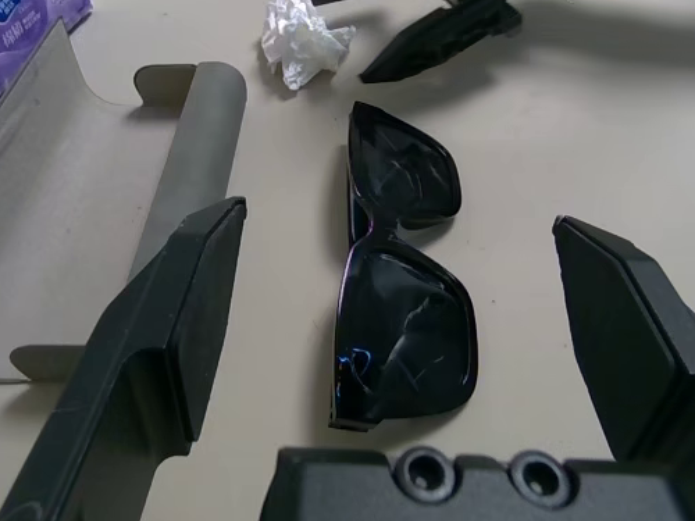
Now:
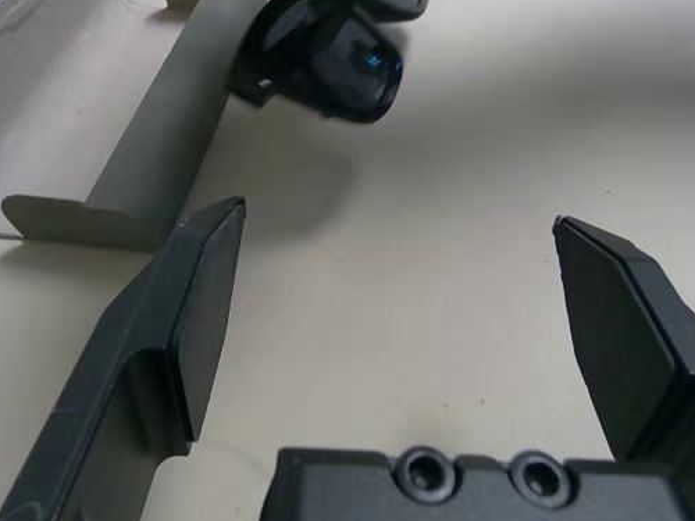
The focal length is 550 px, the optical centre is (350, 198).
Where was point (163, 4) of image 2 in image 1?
[138, 102]
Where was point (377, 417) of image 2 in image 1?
out of view
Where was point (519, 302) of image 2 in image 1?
[551, 391]
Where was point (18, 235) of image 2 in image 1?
[24, 379]
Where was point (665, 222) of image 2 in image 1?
hidden
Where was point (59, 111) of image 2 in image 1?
[47, 232]
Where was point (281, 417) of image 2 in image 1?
out of view
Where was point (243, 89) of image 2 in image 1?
moved
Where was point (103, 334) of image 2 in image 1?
on the gripper
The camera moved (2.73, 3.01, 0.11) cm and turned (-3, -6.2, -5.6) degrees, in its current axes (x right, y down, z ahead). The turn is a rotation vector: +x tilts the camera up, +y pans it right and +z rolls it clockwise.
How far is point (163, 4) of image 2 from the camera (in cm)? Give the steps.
Same point in image 1: (138, 102)
Lens distortion: small
Without the rotation = (138, 102) rotated by (3, 6.2, 5.6) degrees = (213, 59)
Parallax in y = 59 - 4 = 55 px
Pixels from centre = 59 - 198 = -139 px
Depth = (focal length × move down - pixels from centre × move ahead) / parallax = (550 × 3.01 - (-139) × 0.11) / 55 = (1655.5 - (-15.29)) / 55 = 1670.79 / 55 = 30.4 cm
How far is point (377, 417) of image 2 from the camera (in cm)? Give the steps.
Same point in image 1: out of view, so can't triangulate
Depth ≈ 16.5 cm
